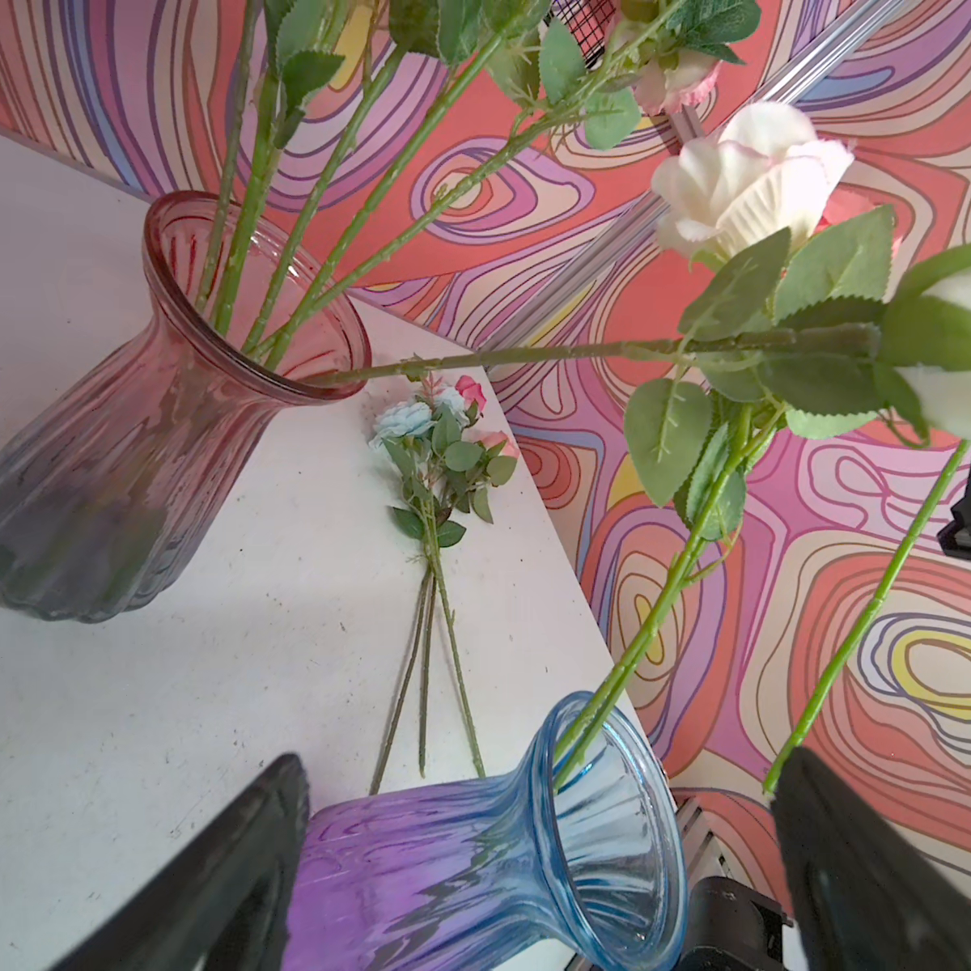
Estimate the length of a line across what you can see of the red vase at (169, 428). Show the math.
Physical size ≈ 21.2 cm
Edge pixels: (48, 618), (275, 266)
Size in the image = √((275 − 48)² + (618 − 266)²) = 419 px
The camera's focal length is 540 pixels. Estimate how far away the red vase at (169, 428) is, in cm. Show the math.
Depth = focal length × physical size / size in the image = 540 × 21.2 / 419 = 27.3 cm
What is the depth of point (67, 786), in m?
0.27
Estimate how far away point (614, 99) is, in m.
0.32
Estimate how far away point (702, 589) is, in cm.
76.2
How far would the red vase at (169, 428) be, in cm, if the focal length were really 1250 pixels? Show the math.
Depth = focal length × physical size / size in the image = 1250 × 21.2 / 419 = 63.2 cm
